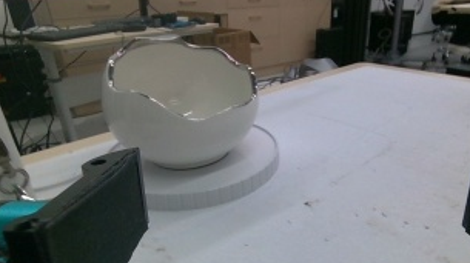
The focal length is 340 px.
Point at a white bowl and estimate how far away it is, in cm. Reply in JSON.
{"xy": [179, 99], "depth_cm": 34.2}
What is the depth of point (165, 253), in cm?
22.2
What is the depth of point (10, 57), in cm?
209.0
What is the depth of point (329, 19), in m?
3.478
